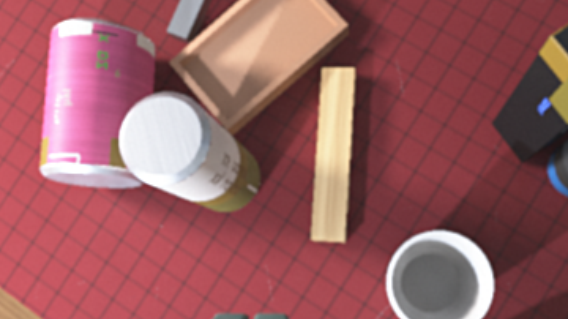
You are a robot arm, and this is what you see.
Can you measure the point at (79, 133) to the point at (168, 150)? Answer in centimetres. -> 11
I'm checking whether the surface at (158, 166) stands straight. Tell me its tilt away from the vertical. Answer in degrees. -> 90
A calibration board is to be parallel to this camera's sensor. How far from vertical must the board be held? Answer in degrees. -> 74
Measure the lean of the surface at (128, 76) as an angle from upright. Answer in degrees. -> 33
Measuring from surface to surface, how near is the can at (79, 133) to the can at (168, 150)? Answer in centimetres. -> 3
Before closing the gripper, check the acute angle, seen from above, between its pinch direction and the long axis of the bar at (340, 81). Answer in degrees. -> 86
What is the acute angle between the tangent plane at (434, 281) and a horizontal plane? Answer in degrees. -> 0
